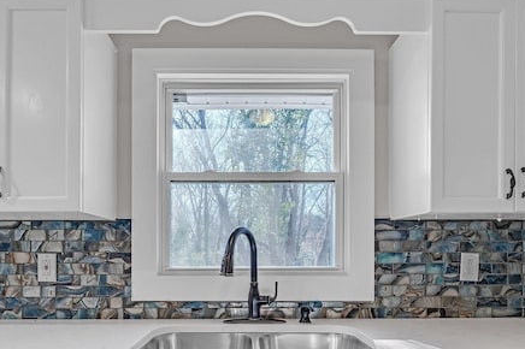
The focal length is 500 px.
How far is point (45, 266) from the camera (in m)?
2.037
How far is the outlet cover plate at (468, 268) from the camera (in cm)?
207.0
